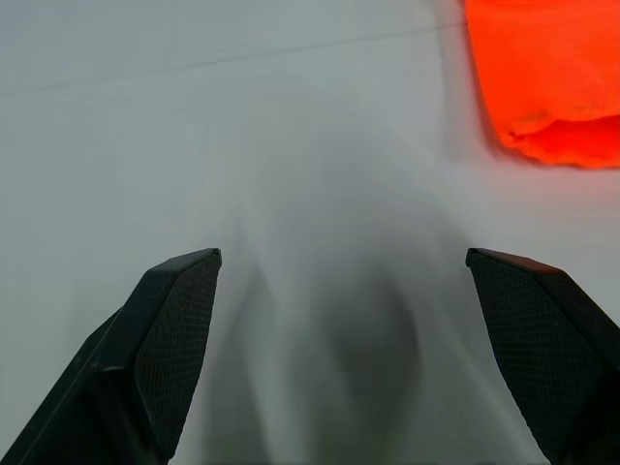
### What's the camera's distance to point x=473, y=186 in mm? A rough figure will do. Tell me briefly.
About 141 millimetres.

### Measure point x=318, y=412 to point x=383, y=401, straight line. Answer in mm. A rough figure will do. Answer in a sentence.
It's about 18 millimetres.

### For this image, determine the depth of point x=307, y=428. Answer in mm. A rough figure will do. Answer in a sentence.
It's roughly 103 millimetres from the lens.

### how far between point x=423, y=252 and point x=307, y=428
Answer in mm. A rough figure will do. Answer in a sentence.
The distance is about 64 millimetres.

